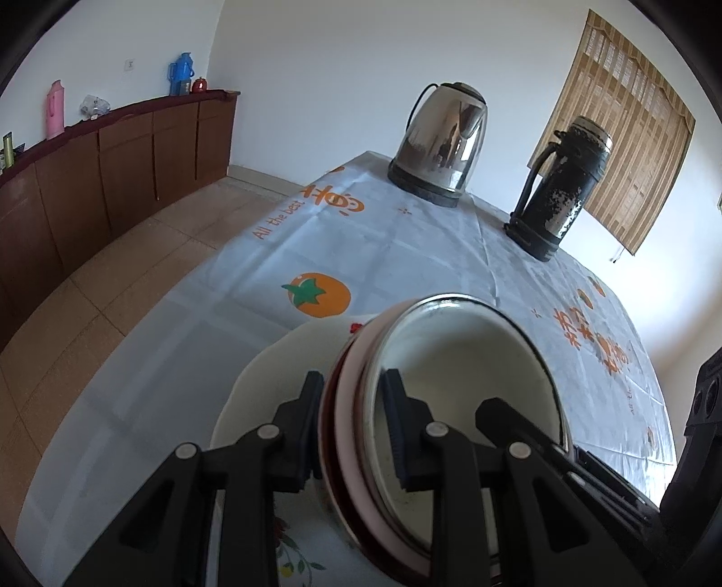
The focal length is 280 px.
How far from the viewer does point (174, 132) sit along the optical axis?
1.242m

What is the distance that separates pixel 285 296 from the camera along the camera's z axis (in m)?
0.219

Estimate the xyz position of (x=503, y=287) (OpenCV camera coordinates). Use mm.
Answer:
(206, -29, 339)

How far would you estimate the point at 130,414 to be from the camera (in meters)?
0.117

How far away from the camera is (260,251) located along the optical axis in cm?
24.7

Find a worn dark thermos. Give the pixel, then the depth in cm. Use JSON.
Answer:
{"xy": [560, 190], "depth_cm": 38.4}

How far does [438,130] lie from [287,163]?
1.813 m

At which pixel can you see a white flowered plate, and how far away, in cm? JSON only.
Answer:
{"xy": [271, 384], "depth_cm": 12.2}

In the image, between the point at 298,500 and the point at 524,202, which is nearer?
the point at 298,500

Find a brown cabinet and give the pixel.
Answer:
[90, 181]

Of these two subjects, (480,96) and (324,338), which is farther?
(480,96)

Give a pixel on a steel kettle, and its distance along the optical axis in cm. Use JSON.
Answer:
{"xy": [440, 145], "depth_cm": 42.0}

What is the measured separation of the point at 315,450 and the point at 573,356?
377 millimetres

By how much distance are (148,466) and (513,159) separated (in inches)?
77.73

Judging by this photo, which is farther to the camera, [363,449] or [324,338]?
[324,338]

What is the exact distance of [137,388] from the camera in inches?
5.12

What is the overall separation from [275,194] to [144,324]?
7.040ft

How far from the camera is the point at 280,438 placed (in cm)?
7.3

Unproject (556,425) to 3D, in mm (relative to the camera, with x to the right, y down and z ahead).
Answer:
(97, 56, 96)

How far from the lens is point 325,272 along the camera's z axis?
0.830 ft

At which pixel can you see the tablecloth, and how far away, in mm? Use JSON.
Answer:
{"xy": [361, 253], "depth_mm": 291}

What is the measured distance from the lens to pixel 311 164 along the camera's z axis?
6.037 feet
